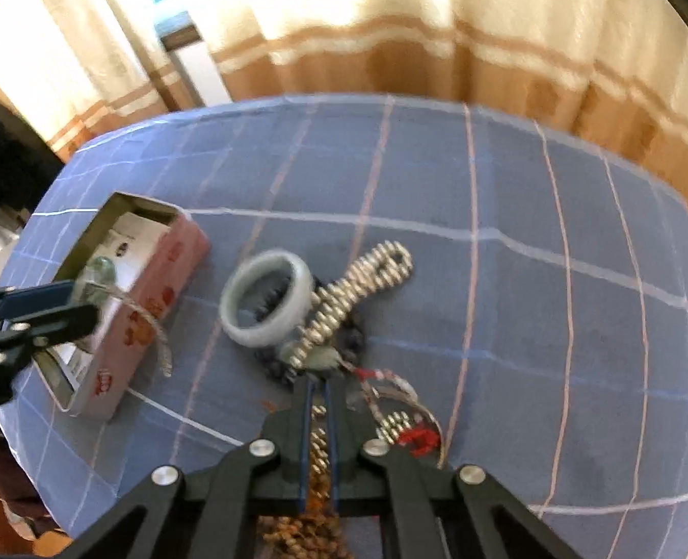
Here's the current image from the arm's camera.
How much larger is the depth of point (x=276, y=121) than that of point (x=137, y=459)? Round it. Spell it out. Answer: Sixteen centimetres.
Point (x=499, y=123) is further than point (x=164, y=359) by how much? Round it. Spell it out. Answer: Seven centimetres.
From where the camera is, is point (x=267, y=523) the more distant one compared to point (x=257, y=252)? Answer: No.
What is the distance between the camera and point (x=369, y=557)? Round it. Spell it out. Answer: Thirteen centimetres.
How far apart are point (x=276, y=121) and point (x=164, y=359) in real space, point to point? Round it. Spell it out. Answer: Twenty-nine centimetres.
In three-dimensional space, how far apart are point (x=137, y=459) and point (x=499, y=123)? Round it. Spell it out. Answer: Forty-eight centimetres.
